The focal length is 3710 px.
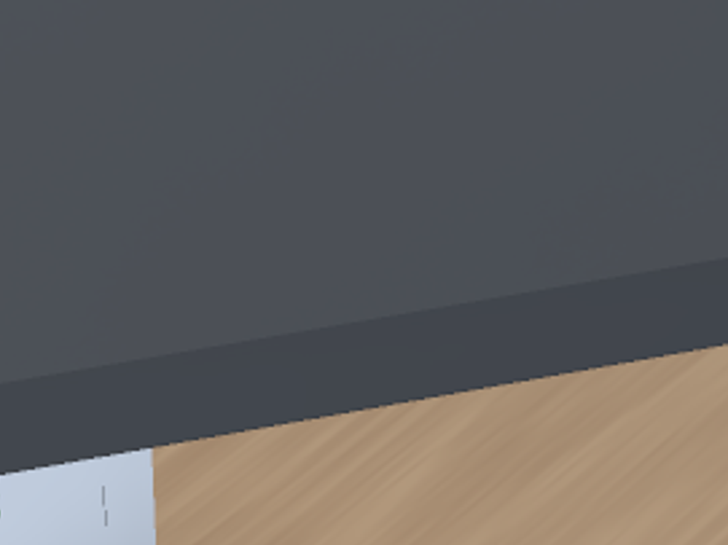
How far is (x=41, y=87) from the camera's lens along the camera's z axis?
1.166 ft

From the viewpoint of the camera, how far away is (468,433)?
0.645 meters

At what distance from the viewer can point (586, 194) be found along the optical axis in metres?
0.381

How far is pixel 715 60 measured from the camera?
378mm

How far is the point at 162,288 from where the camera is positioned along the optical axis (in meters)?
0.371

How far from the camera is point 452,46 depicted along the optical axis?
0.368 metres
